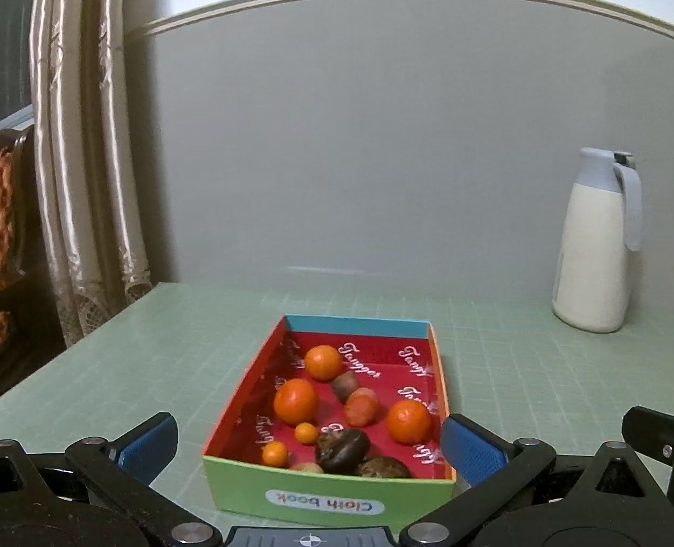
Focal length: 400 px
What is the depth value of point 82,225? [millimeters] Leave out the unit. 648
What's the z-distance of point 541,309 from the camera? [millimeters] Leave out the unit. 600
whether point 134,86 is farther from the viewer than point 618,250
Reply YES or NO. YES
Please compute the straight-line distance between point 222,109 and point 82,225. [millimeters] Leave out the unit. 341
How far back from the lens is point 12,166? [millimeters] Leave out the unit. 656
Tell me how far it is between point 102,297 and point 541,309. [millimeters] Leave out the unit. 801
